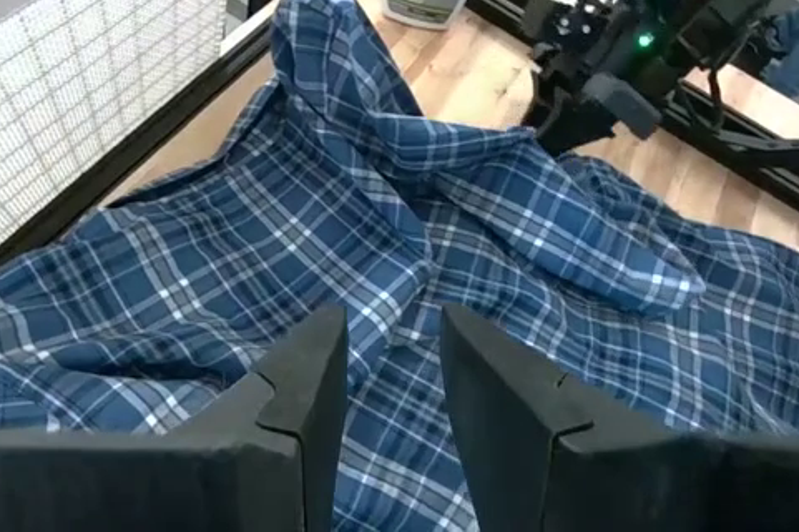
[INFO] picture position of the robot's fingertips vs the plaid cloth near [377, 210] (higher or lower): lower
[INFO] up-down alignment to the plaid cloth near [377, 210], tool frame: down: 3 inches
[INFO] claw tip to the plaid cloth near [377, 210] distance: 12 inches
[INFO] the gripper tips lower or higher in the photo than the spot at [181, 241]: lower
